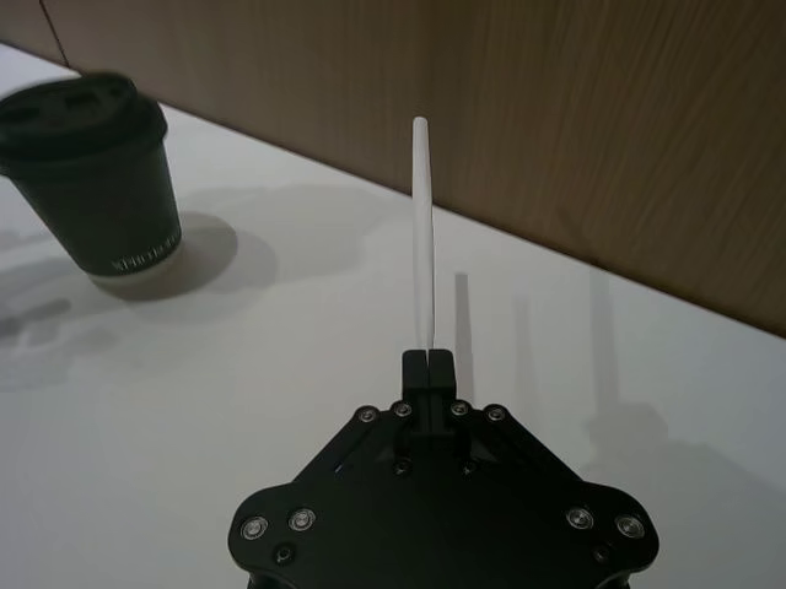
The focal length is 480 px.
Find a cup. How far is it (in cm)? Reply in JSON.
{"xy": [82, 153], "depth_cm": 24.0}
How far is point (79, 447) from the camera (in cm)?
22.9
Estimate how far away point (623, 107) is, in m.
0.27
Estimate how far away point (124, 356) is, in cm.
26.6
